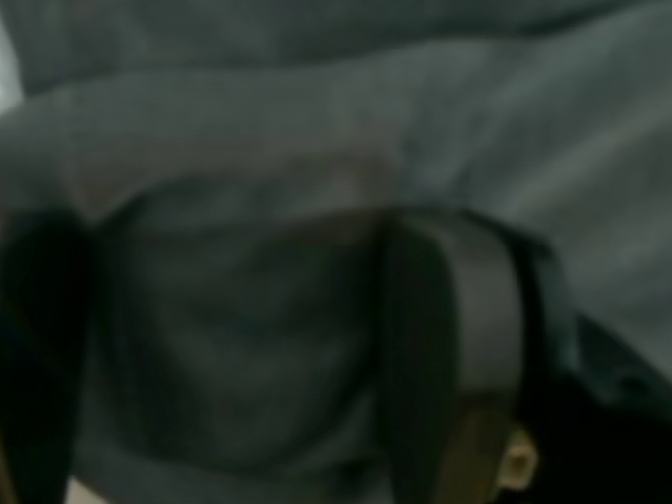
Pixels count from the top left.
Let me know the depth of the spot at pixel (129, 112). -> 4.2in.
I'd like the distance from the camera to the spot at pixel (640, 378). -> 3.2in.
Estimate how far from the lens the spot at pixel (396, 174) is. -> 4.5in.
what is distance of the spot at pixel (357, 471) to the camera -> 5.0in.
Tell me how far into the scene the spot at pixel (158, 315) sits, measured from the camera. -> 4.5in.
